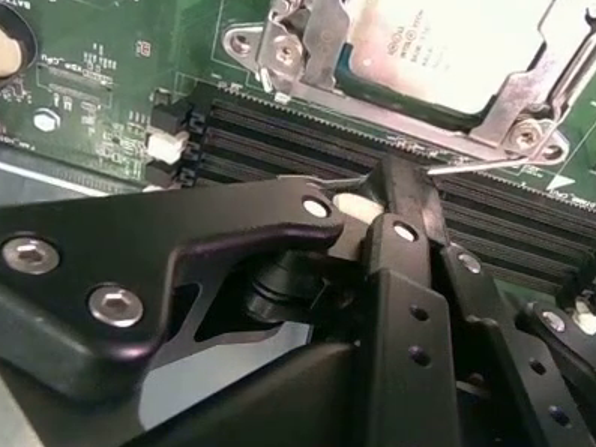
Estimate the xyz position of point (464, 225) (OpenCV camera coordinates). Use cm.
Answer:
(5.6, 0.1, 19.5)

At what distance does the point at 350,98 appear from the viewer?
166 mm

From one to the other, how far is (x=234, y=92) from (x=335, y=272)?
84mm

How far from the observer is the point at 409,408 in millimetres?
71

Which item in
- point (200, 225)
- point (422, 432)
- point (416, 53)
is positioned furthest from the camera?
point (416, 53)

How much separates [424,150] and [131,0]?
9.2 centimetres

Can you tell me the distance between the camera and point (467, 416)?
85 mm

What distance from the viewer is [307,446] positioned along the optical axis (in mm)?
69

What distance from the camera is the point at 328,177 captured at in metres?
0.190

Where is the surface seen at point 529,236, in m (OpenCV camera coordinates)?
(0.078, 0.004, 0.193)

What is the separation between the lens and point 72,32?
17.1cm

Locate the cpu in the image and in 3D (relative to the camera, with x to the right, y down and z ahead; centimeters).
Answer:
(458, 3), at (3.8, -5.3, 13.9)

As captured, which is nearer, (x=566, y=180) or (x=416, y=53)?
(x=416, y=53)

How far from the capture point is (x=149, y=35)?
168 mm

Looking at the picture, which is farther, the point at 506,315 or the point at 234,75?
the point at 234,75

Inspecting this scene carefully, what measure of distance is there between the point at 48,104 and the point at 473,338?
0.492ft

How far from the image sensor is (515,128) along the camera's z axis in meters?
0.161

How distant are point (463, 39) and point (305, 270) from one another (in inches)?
3.03
